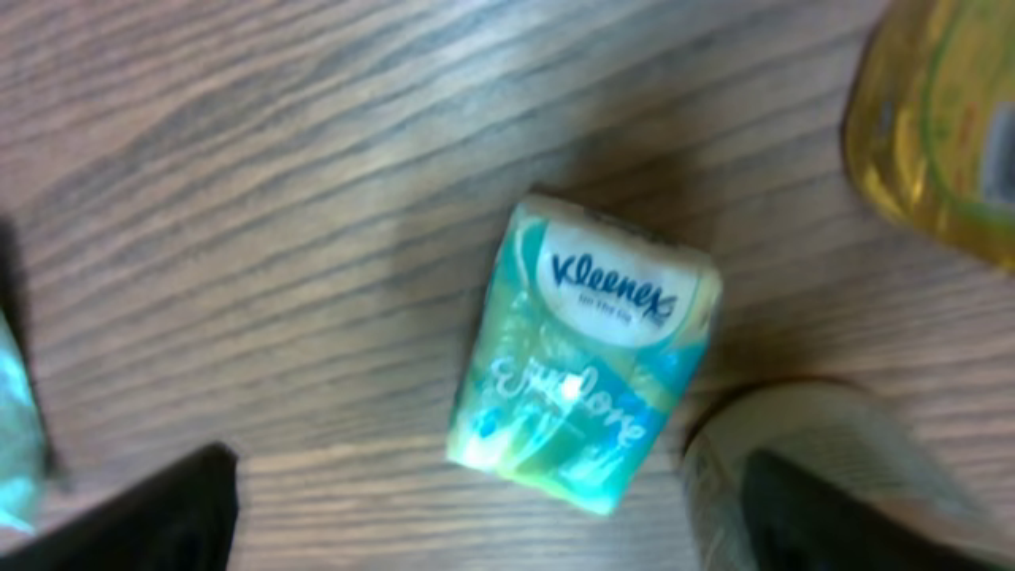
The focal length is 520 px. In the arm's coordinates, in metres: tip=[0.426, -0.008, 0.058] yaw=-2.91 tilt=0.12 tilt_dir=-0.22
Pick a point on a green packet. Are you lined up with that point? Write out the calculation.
Green packet: at (600, 294)
Going straight down, the gripper lands at: (518, 369)
Gap right in the image ≈ 0.018 m
Gap up in the image ≈ 0.020 m
Image right, in the arm's axes = (cos(yaw), sin(yaw)) = (cos(-2.91), sin(-2.91)) = (-0.973, -0.230)
Image up, in the arm's axes = (-sin(yaw), cos(yaw)) = (0.230, -0.973)
Move = gap right * image right + gap up * image up = 0.018 * (-0.973, -0.230) + 0.020 * (0.230, -0.973) = (-0.013, -0.024) m
Target = tip + move = (0.426, -0.008) + (-0.013, -0.024) = (0.413, -0.032) m
Length of the move = sqrt((-0.013)^2 + (-0.024)^2) = 0.027 m
Lined up (within 0.02 m)? 0.027 >= 0.02, so no
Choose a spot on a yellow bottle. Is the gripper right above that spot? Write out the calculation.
Yellow bottle: at (939, 45)
Going straight down, the gripper lands at: (518, 369)
Gap right in the image ≈ 0.079 m
Gap up in the image ≈ 0.074 m
Image right, in the arm's axes = (cos(yaw), sin(yaw)) = (cos(-2.91), sin(-2.91)) = (-0.973, -0.230)
Image up, in the arm's axes = (-sin(yaw), cos(yaw)) = (0.230, -0.973)
Move = gap right * image right + gap up * image up = 0.079 * (-0.973, -0.230) + 0.074 * (0.230, -0.973) = (-0.060, -0.090) m
Target = tip + move = (0.426, -0.008) + (-0.060, -0.090) = (0.366, -0.098) m
Length of the move = sqrt((-0.060)^2 + (-0.090)^2) = 0.108 m
Lined up (within 0.02 m)? 0.108 >= 0.02, so no
